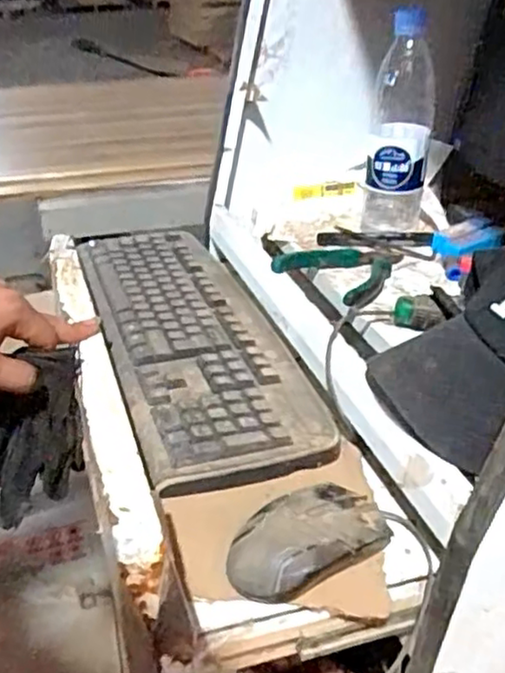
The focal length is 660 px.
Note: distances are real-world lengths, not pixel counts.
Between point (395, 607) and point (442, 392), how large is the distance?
14.4 centimetres

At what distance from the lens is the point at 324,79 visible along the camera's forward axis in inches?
29.61

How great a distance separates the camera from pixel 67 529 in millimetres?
1142

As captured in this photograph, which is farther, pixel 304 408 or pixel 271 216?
pixel 271 216

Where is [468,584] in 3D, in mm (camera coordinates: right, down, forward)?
(128, 149, 404)

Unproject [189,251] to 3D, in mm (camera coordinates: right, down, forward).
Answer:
(-77, -101, 800)

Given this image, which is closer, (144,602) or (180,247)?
(144,602)

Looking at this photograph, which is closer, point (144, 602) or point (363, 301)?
point (144, 602)

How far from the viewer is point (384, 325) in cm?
60.0

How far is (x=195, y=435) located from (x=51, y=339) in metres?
0.136

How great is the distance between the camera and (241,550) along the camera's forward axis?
413 millimetres

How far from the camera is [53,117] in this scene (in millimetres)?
2301

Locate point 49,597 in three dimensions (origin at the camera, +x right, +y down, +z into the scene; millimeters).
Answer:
(-378, 488, 1193)

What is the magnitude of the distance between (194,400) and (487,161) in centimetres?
49.6

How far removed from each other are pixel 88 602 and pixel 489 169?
3.325 feet

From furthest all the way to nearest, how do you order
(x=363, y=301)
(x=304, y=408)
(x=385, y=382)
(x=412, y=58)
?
(x=412, y=58), (x=363, y=301), (x=304, y=408), (x=385, y=382)

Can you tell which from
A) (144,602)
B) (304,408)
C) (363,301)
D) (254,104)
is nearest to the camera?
(144,602)

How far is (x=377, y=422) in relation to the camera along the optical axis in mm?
486

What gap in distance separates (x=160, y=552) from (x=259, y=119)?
56.2 cm

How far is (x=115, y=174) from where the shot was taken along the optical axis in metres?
1.781

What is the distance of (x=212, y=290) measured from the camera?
28.39 inches

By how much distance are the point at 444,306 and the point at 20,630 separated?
1056 mm

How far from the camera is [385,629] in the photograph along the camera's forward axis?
0.446m
